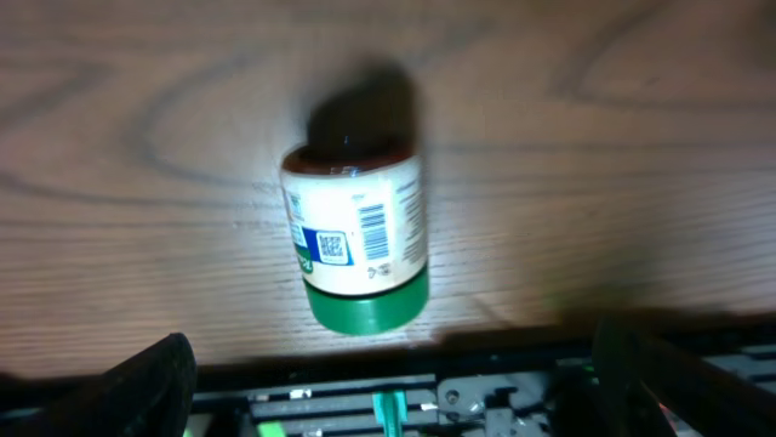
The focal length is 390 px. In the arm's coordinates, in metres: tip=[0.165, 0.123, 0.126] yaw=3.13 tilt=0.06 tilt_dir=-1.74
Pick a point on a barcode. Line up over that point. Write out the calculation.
Barcode: pixel (372, 213)
Where the gripper would land: (383, 232)
Gap right in the picture: about -0.005 m
Gap up in the picture: about 0.009 m
Picture right, in the arm's axes = (cos(yaw), sin(yaw)) = (cos(3.13), sin(3.13)) = (-1.000, 0.012)
Picture up, in the arm's axes = (-sin(yaw), cos(yaw)) = (-0.012, -1.000)
Move = gap right * picture right + gap up * picture up = -0.005 * (-1.000, 0.012) + 0.009 * (-0.012, -1.000) = (0.005, -0.009) m
New position = tip + move = (0.165, 0.123) + (0.005, -0.009) = (0.170, 0.114) m
Length of the move = sqrt(0.005^2 + (-0.009)^2) = 0.010 m
Lined up to begin with (within 0.02 m)? 0.010 < 0.02, so yes
